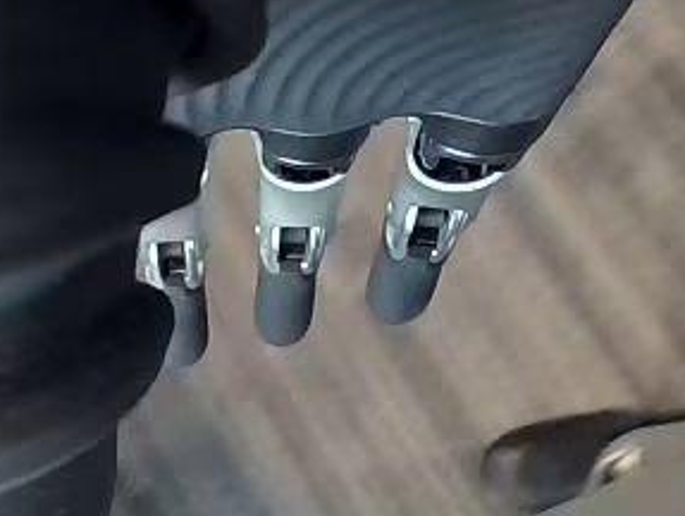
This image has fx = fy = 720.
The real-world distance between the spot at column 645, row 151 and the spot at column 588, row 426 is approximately 7in.
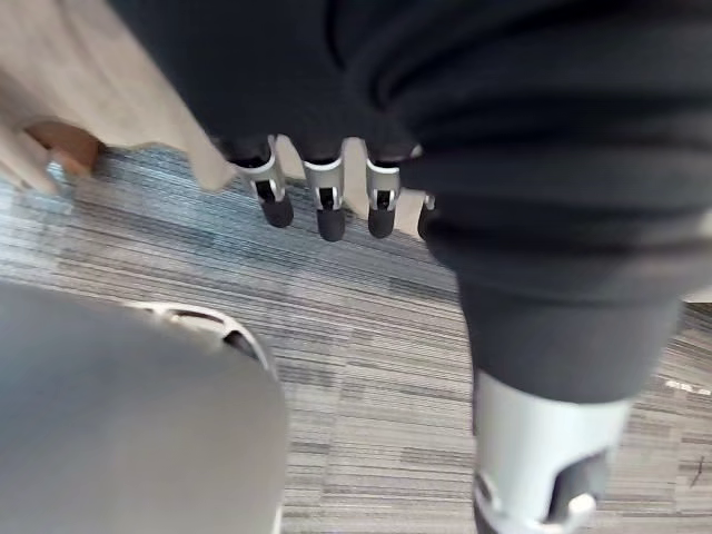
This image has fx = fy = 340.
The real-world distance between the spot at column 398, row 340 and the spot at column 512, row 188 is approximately 20in.
